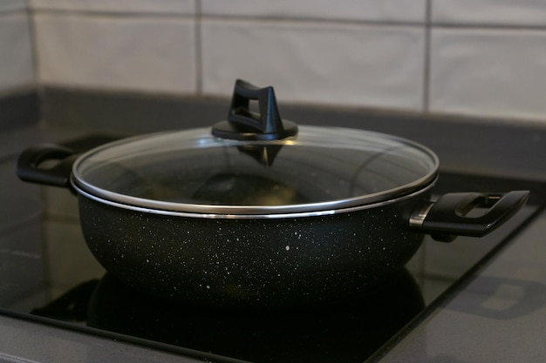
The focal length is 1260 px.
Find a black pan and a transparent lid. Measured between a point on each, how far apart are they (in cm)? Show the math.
Black pan: at (262, 206), depth ≈ 88.6 cm
Transparent lid: at (255, 172), depth ≈ 97.3 cm
Gap in the image plane ≈ 2.5 cm
Depth gap = 97.3 - 88.6 = 8.7 cm
Straight-line distance = sqrt(gap in the image plane^2 + depth gap^2) = sqrt(2.5^2 + 8.7^2) = 9.1 cm
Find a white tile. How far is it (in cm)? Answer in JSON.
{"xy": [317, 62], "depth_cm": 141.6}
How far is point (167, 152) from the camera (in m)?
1.043
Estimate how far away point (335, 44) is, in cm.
139.7
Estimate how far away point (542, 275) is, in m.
1.015
